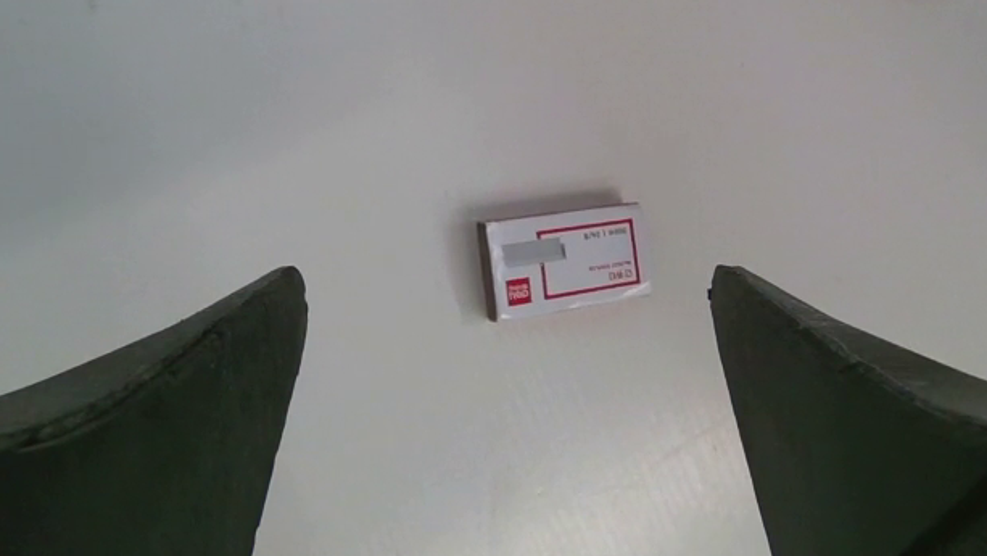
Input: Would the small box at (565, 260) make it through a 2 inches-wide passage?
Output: yes
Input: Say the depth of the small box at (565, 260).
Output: Maybe 280 millimetres.
